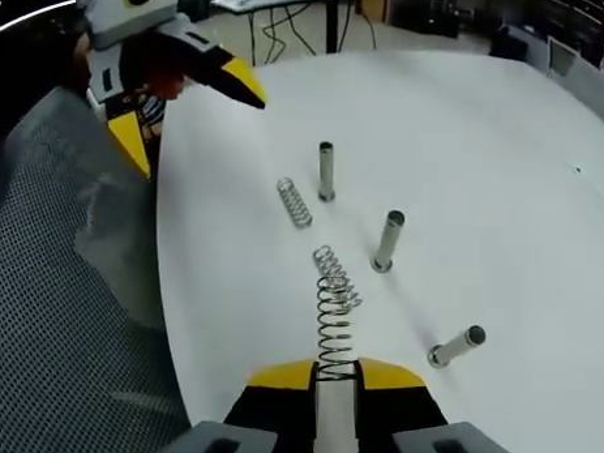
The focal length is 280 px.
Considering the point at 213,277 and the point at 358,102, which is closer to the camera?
the point at 213,277

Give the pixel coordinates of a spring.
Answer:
(333, 324)

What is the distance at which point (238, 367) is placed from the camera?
0.171 m

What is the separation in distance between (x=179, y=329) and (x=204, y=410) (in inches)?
2.62

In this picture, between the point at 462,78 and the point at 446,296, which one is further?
the point at 462,78

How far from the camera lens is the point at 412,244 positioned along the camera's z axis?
22.0 centimetres

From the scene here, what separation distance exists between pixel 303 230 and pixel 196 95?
38.2 centimetres

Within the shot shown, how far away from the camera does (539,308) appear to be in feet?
0.546

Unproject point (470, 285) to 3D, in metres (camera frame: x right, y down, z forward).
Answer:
(0.136, 0.047, 0.191)

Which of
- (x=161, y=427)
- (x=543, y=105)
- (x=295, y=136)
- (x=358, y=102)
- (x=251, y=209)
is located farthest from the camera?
(x=543, y=105)

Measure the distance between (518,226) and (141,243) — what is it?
1.291 feet

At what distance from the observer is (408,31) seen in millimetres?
3635

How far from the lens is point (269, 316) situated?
0.193 metres

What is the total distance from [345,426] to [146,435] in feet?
0.459

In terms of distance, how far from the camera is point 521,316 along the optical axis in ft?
0.545

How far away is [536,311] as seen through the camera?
16.5cm

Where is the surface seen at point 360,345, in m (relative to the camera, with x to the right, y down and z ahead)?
(0.039, 0.081, 0.173)

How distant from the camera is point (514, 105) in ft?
1.329
